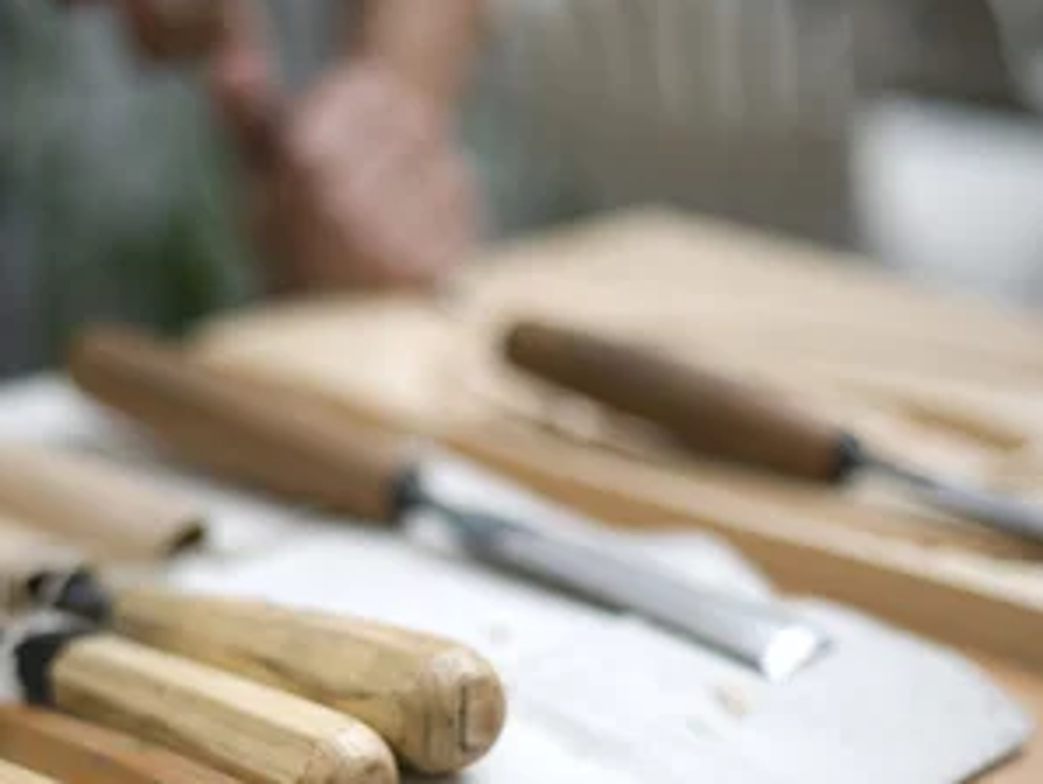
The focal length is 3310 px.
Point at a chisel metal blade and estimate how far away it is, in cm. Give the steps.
Pixel: (642, 593)
Opposite edges: (432, 509), (817, 656)
Span in the image = √((817 - 432)² + (656 - 509)²) = 412 px
Physical span ≈ 10.7 cm
Depth = focal length · physical span / span in the image = 3310 · 10.7 / 412 = 86.0 cm
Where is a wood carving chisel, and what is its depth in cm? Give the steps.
Pixel: (404, 488)
Opposite edges: (75, 355), (810, 656)
Span in the image = √((810 - 75)² + (656 - 355)²) = 794 px
Physical span ≈ 23.1 cm
Depth = focal length · physical span / span in the image = 3310 · 23.1 / 794 = 96.3 cm
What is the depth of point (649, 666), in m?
0.830
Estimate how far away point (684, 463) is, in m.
1.010
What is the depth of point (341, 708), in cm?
77.7
